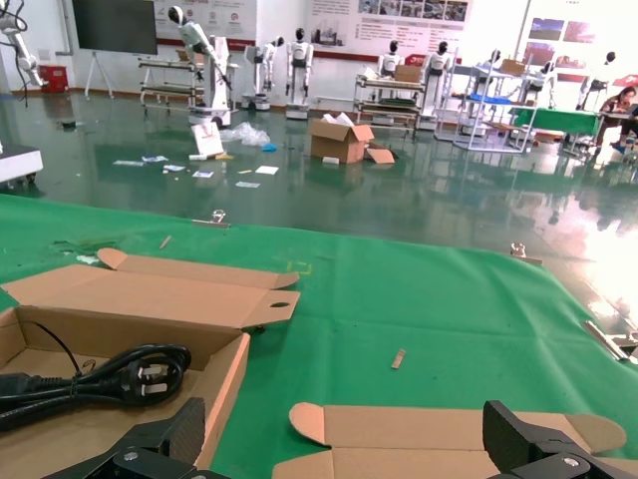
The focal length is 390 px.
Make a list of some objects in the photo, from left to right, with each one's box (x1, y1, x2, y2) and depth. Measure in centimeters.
open cardboard box: [0, 249, 299, 479]; 39.4 cm
black power cable: [0, 321, 191, 431]; 34.2 cm
brown cardboard carton: [0, 307, 249, 479]; 31.5 cm
red box: [39, 65, 69, 93]; 541.5 cm
white humanoid robot: [168, 6, 231, 127]; 512.6 cm
clear plastic bag: [219, 122, 270, 147]; 474.0 cm
white humanoid robot: [242, 36, 284, 111]; 571.7 cm
white paper sheet: [255, 166, 279, 175]; 372.2 cm
open cardboard box: [272, 403, 638, 479]; 34.0 cm
white humanoid robot: [286, 28, 314, 120]; 557.8 cm
brown cardboard carton: [310, 120, 374, 163]; 405.2 cm
white humanoid robot: [373, 40, 405, 126]; 544.4 cm
brown cardboard carton: [395, 65, 422, 83]; 544.9 cm
white humanoid robot: [421, 41, 451, 131]; 528.3 cm
white humanoid robot: [461, 49, 501, 137]; 516.1 cm
brown cardboard carton: [499, 59, 525, 76]; 481.8 cm
white humanoid robot: [507, 61, 557, 109]; 482.3 cm
white humanoid robot: [576, 52, 616, 111]; 487.6 cm

